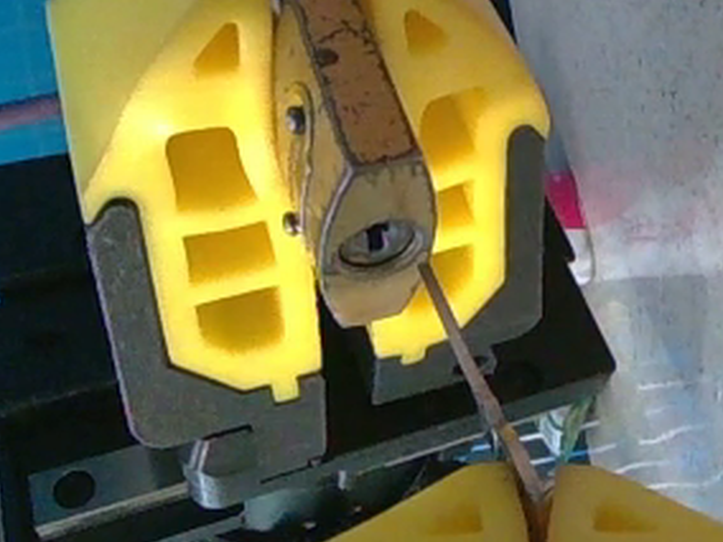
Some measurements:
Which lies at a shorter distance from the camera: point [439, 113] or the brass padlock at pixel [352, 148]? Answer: The closer one is the brass padlock at pixel [352, 148].
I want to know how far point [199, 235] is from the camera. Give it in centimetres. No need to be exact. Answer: Looks like 12 centimetres.
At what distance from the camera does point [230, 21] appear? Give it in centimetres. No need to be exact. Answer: That's 11 centimetres.
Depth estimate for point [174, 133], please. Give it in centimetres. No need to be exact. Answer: 11 centimetres or so.
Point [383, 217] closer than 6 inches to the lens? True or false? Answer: True.
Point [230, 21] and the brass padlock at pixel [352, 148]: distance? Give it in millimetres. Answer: I get 22 millimetres.
